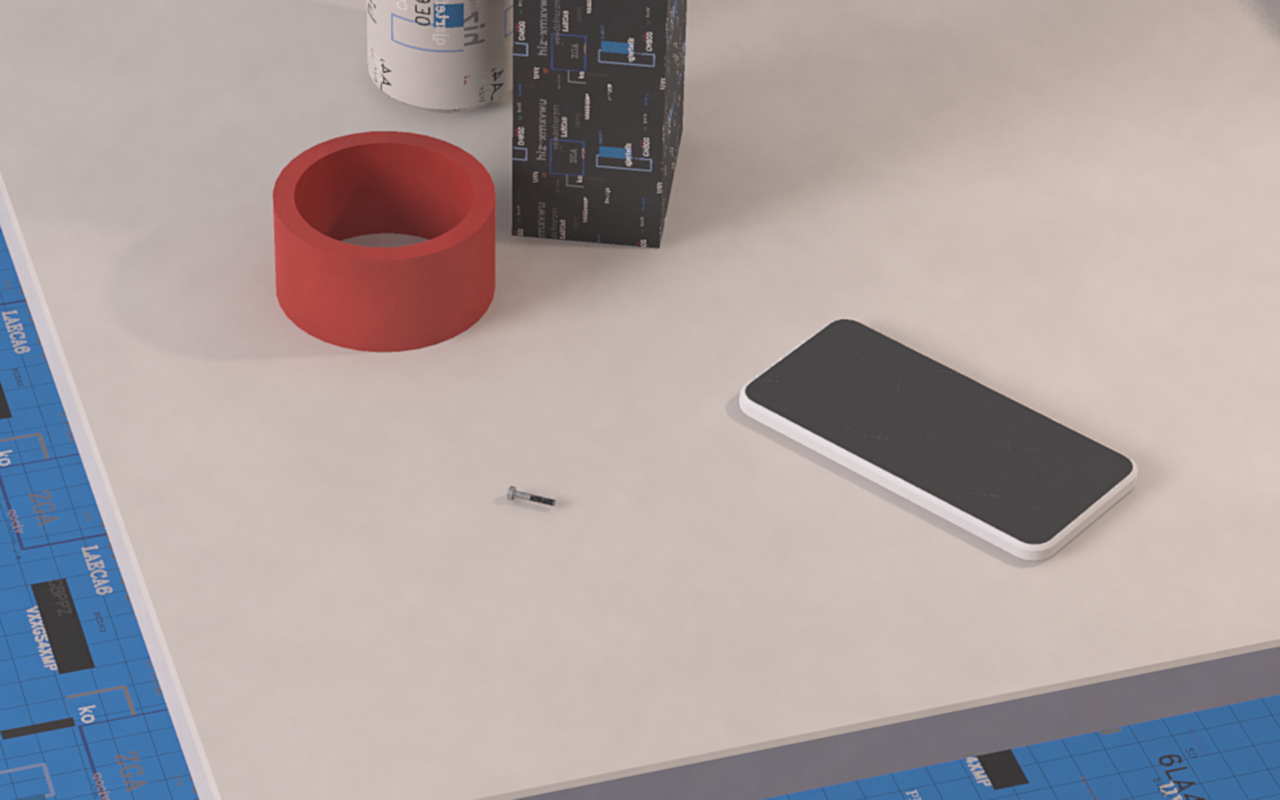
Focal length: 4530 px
Give me the depth of the bolt. (in centimeters) Leave out the unit.
=> 182
I'm curious how wide the roll of tape is. (in centimeters) Leave out the unit.
=> 9
The phone is how far from the camera, in centimeters? Leave out the unit.
=> 185
I'd like the distance from the camera to the roll of tape. (in centimeters) Leave out the unit.
=> 188
